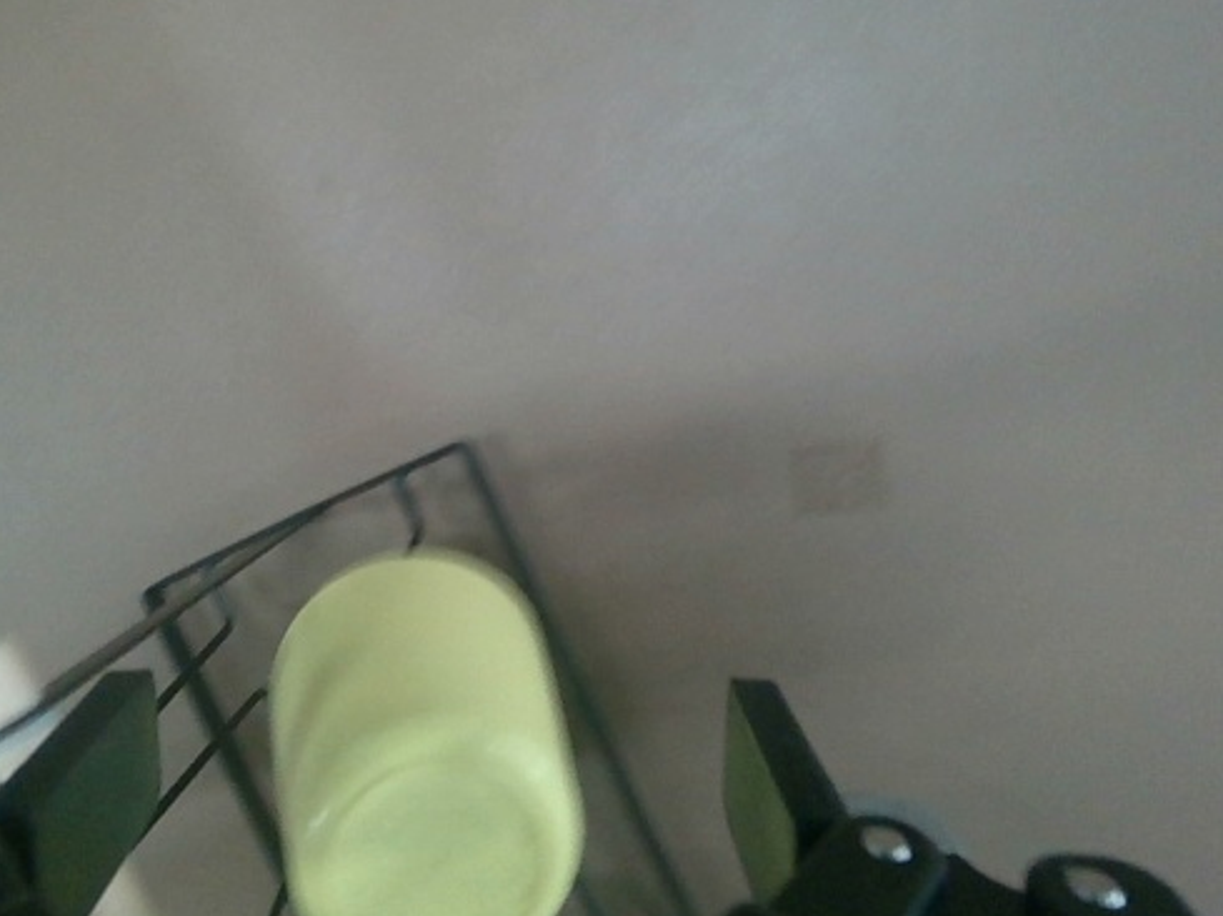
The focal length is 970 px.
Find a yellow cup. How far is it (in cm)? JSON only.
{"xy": [433, 824], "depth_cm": 18.3}
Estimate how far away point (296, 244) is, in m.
0.343
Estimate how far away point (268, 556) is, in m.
0.351
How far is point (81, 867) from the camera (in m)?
0.123
